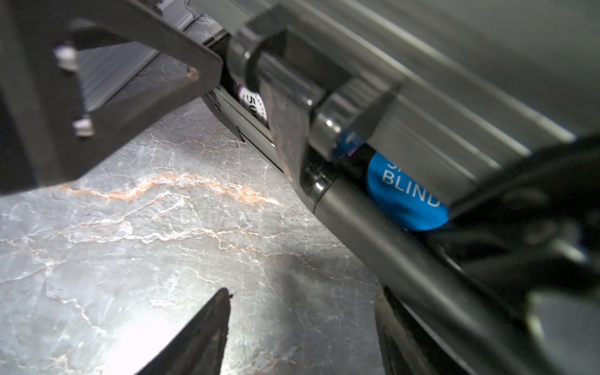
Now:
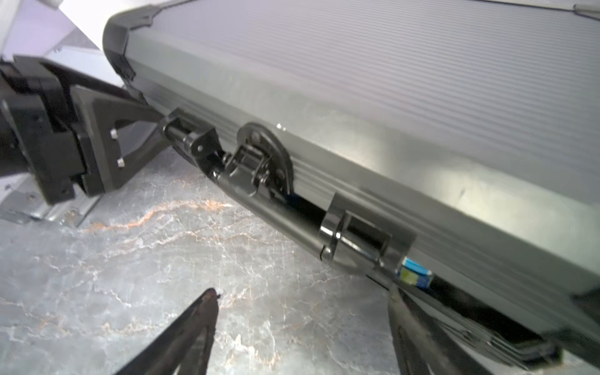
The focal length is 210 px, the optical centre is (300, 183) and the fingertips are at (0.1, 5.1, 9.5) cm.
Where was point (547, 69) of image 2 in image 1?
out of view
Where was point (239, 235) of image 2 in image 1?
[288, 254]
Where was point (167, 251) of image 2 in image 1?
[172, 254]
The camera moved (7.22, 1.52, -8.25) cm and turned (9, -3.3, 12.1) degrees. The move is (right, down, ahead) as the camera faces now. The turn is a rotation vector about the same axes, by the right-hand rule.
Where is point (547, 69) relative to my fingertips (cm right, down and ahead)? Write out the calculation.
Match in image 1: out of view, so can't triangulate
Depth by eye ≈ 9.8 cm
Right of the camera ≈ 11.6 cm
Down from the camera ≈ -5.0 cm
Offset = (right, down, depth) − fingertips = (11.6, -5.0, 9.8) − (0.1, 5.1, 9.5) = (11.5, -10.1, 0.3) cm
If I closed now, would that point be between the fingertips? no
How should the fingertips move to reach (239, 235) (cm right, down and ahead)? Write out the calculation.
Match in image 1: (288, 254)
Lens distortion: small
Without the rotation = (288, 254) rotated by (-9, 3.3, -12.1) degrees = (319, 293)
Disparity in x = 319 − 239 = 80 px
Pixels from centre = 319 − 300 = 19 px
Depth = (focal length × move right − pixels from centre × move ahead) ÷ disparity = (210 × 7.22 − 19 × (-8.25)) ÷ 80 = (1516.2 − (-156.75)) ÷ 80 = 1672.95 ÷ 80 = 20.9 cm
Right of the camera ≈ -6.1 cm
Down from the camera ≈ 4.8 cm
Offset = (right, down, depth) − fingertips = (-6.1, 4.8, 20.9) − (0.1, 5.1, 9.5) = (-6.2, -0.3, 11.4) cm
If I closed now, would that point be between the fingertips? no
